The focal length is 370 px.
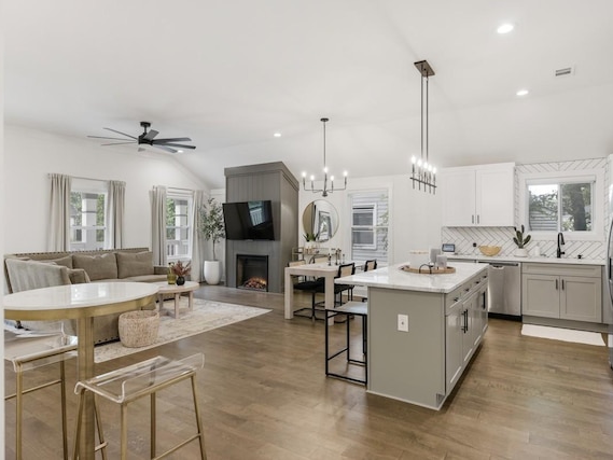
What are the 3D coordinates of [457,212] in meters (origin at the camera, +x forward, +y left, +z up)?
(6.11, -2.54, 0.29)

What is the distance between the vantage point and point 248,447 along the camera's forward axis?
92.3 inches

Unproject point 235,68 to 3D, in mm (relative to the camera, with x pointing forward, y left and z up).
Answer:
(3937, 755, 1722)

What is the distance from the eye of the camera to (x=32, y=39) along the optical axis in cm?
335

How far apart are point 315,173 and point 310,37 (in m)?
4.71

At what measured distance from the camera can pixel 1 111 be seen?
0.98 metres

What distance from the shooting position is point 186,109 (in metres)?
5.37

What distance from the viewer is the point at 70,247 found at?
7.02 m

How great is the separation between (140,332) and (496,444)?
3756 mm

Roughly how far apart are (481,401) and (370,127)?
438 centimetres

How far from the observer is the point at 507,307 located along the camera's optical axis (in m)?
5.40

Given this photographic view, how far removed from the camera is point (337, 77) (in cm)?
409

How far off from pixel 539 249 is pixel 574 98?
7.58 feet

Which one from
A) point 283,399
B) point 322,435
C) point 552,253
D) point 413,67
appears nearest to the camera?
point 322,435

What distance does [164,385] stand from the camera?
176 centimetres

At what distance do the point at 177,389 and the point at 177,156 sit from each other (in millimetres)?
6664

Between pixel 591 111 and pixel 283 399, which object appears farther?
pixel 591 111

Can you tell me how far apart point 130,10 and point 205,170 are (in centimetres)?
625

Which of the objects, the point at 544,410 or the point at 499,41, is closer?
the point at 544,410

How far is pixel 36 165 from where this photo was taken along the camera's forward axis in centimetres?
652

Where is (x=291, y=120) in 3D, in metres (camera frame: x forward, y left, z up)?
(5.81, 0.23, 1.73)

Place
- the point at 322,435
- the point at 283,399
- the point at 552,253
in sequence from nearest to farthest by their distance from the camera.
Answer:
the point at 322,435
the point at 283,399
the point at 552,253

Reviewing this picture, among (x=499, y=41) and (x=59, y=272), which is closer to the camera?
(x=499, y=41)
